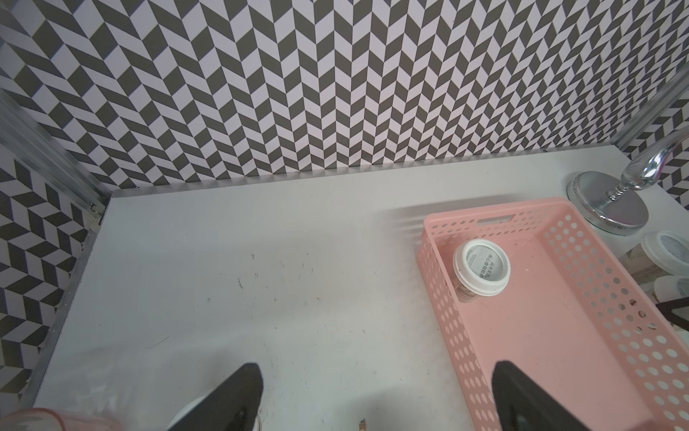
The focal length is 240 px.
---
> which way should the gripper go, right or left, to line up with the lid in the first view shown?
right
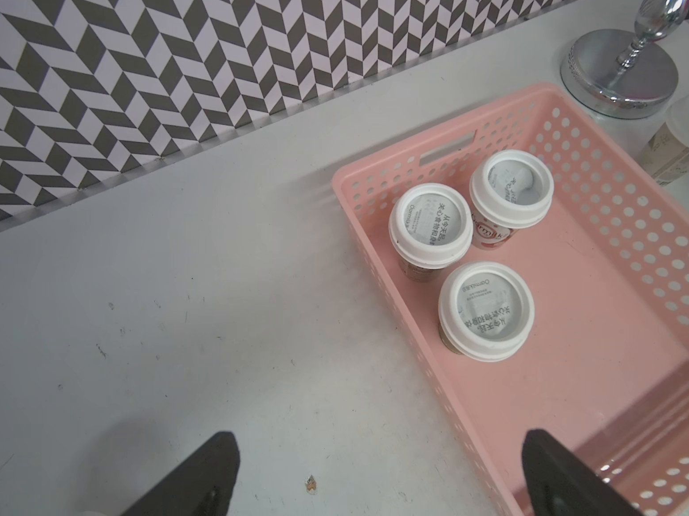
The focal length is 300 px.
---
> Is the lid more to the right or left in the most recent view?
right
